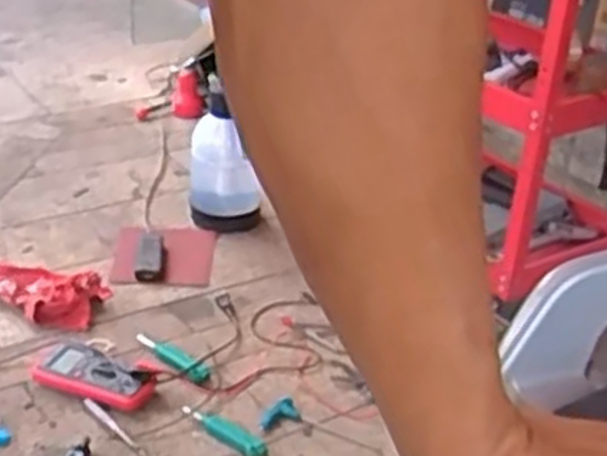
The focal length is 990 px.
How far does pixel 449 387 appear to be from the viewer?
1.070 ft

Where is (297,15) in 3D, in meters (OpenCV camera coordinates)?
(-0.002, -0.060, 0.280)

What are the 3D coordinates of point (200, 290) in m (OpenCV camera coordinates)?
(-0.180, 0.109, 1.715)

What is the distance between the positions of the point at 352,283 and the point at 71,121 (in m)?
2.075

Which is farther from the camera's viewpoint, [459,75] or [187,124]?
[187,124]

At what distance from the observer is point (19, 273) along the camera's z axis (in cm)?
165.6

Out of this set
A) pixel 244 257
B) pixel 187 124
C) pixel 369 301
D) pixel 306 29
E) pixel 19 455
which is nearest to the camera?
pixel 306 29

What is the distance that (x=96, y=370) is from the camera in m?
1.468

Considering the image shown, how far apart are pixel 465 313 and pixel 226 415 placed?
1.156 m

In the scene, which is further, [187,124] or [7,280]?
[187,124]

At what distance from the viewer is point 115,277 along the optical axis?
174.7 centimetres

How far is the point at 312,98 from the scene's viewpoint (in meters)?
0.288

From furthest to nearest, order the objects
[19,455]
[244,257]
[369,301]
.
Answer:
[244,257]
[19,455]
[369,301]

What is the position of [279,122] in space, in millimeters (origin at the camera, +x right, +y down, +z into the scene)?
(-7, -31, 295)

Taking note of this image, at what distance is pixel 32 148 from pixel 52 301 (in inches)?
26.34

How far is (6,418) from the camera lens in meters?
1.402

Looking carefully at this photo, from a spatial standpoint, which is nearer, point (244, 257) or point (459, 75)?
point (459, 75)

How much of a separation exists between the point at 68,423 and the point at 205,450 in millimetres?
200

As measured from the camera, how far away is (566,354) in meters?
0.502

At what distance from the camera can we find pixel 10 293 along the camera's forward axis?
1.637 m

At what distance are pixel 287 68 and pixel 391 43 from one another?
1.20 inches

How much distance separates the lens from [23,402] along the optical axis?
142.9 centimetres
